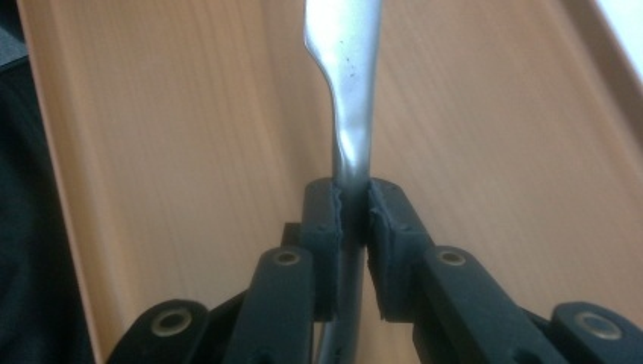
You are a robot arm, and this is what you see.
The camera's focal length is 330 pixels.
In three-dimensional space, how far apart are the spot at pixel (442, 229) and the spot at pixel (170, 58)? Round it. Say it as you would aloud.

Sixteen centimetres.

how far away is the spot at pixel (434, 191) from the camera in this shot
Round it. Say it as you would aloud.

Sixteen centimetres.

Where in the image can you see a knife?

(345, 91)

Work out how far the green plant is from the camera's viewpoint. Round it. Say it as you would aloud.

Not visible.

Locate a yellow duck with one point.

Can't see any yellow duck.

